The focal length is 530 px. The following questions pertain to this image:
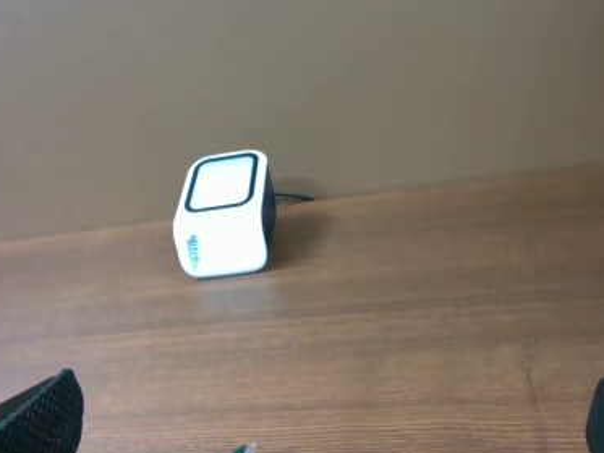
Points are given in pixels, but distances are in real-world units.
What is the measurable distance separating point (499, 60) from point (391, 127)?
0.441 ft

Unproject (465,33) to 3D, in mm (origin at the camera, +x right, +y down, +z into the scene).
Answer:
(170, -201, 528)

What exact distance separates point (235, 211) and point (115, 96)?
23.6 cm

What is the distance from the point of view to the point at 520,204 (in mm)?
526

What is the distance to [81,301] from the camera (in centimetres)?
54.1

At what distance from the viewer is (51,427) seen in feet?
0.29

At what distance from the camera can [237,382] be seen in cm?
38.5

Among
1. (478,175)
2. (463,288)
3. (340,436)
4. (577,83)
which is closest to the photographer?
(340,436)

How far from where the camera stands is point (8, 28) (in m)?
0.60

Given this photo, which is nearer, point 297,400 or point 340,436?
point 340,436

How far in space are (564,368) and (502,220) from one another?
20.6cm

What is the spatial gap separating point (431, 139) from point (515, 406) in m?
0.35

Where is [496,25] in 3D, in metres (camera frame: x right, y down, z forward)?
(0.200, -0.207, 0.520)

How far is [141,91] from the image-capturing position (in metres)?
0.61

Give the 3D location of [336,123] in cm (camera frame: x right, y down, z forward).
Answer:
(4.0, -11.8, 59.7)

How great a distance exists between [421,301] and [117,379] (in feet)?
0.81

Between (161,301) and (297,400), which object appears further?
(161,301)

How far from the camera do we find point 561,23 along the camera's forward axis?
1.672ft

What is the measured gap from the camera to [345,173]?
624 mm

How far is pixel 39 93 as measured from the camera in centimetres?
63.3

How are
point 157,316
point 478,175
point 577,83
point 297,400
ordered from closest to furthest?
1. point 297,400
2. point 157,316
3. point 577,83
4. point 478,175

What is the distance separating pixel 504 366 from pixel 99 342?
0.34 metres
